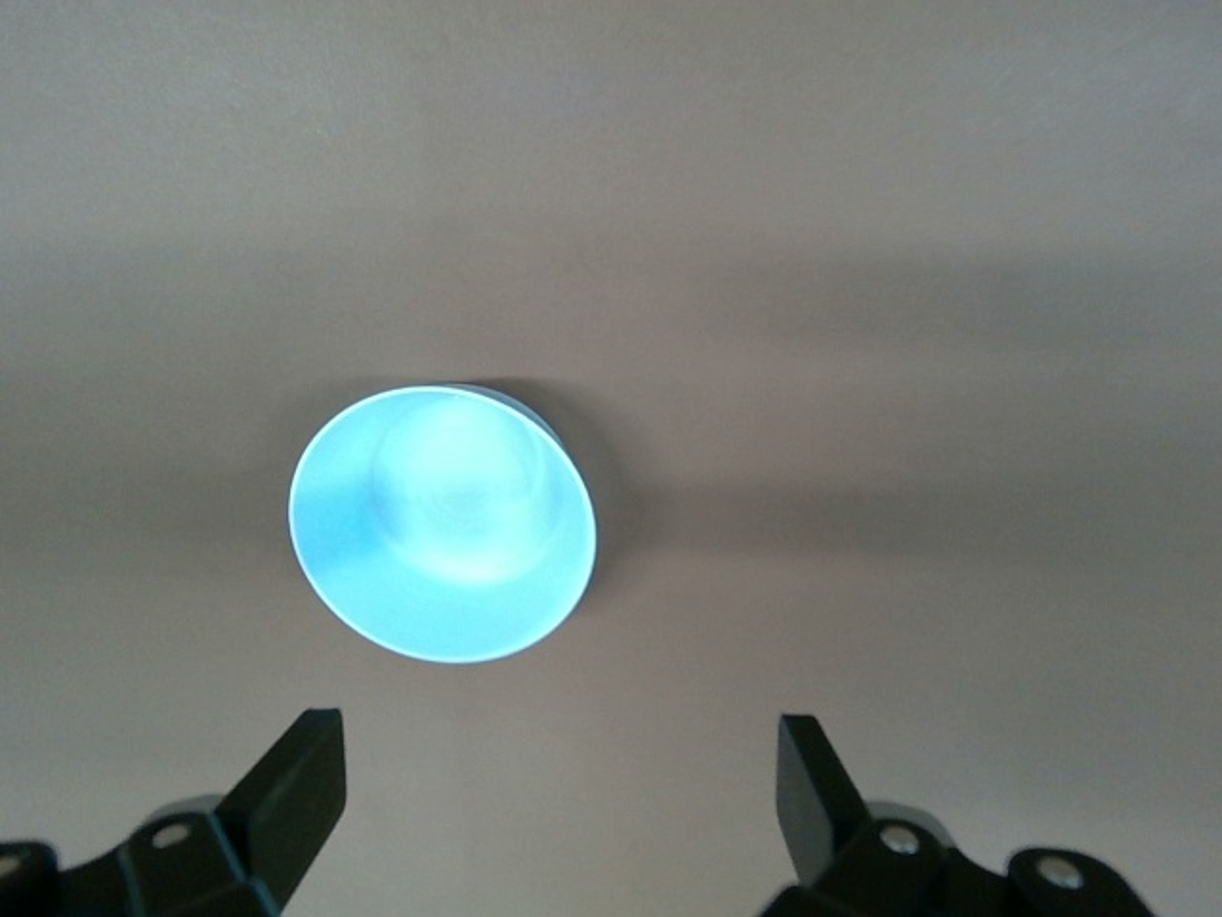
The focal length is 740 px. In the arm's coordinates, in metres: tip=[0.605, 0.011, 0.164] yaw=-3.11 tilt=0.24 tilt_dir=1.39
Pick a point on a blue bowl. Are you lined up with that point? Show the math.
Blue bowl: pixel (442, 518)
Going straight down, the gripper lands at: (605, 467)
Gap right in the picture ≈ -0.074 m
Gap up in the picture ≈ -0.025 m
Picture right, in the arm's axes = (cos(yaw), sin(yaw)) = (cos(-3.11), sin(-3.11)) = (-1.000, -0.032)
Picture up, in the arm's axes = (-sin(yaw), cos(yaw)) = (0.032, -1.000)
Move = gap right × picture right + gap up × picture up = -0.074 × (-1.000, -0.032) + (-0.025) × (0.032, -1.000) = (0.073, 0.027) m
Target = tip + move = (0.605, 0.011) + (0.073, 0.027) = (0.678, 0.038) m
Length of the move = √(0.073² + 0.027²) = 0.078 m
Lined up (within 0.02 m)? 0.078 ≥ 0.02, so no
